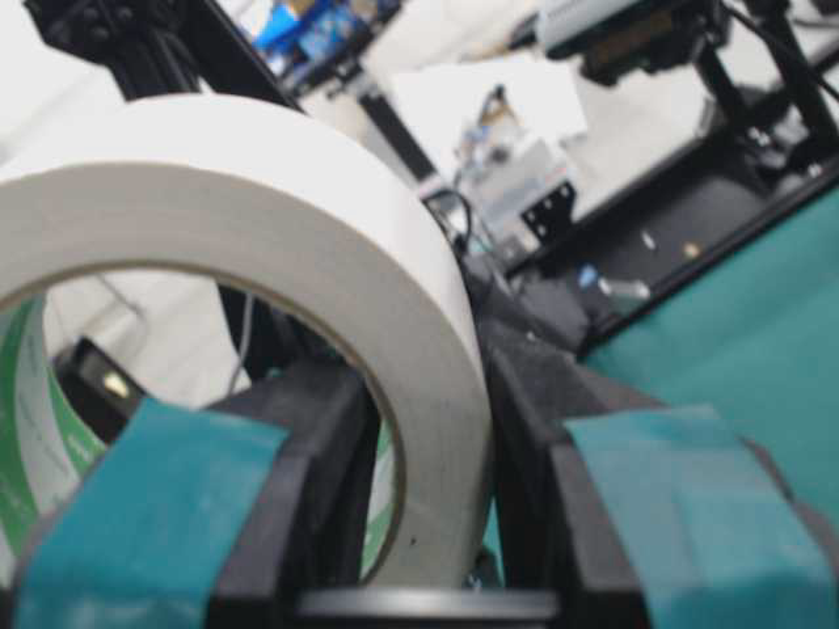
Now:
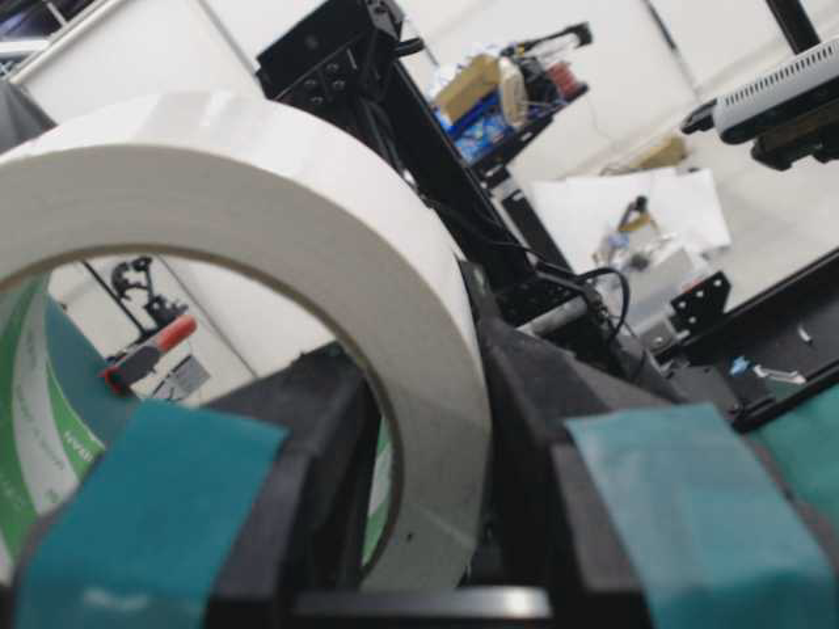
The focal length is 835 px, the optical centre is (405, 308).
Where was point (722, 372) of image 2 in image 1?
[572, 286]
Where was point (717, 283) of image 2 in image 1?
[564, 192]
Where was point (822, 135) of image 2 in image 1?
[647, 52]
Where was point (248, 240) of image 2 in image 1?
moved
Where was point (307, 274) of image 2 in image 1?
moved
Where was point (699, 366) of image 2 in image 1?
[549, 279]
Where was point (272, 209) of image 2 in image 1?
moved
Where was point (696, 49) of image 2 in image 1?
out of view
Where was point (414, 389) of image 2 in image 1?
moved
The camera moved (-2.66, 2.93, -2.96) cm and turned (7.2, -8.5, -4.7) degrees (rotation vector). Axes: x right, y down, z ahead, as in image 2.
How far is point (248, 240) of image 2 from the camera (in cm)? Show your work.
In image 1: it moved, so can't triangulate
Depth by eye ≈ 11.2 cm
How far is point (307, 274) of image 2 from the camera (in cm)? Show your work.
In image 1: it moved, so can't triangulate
Depth by eye ≈ 11.4 cm
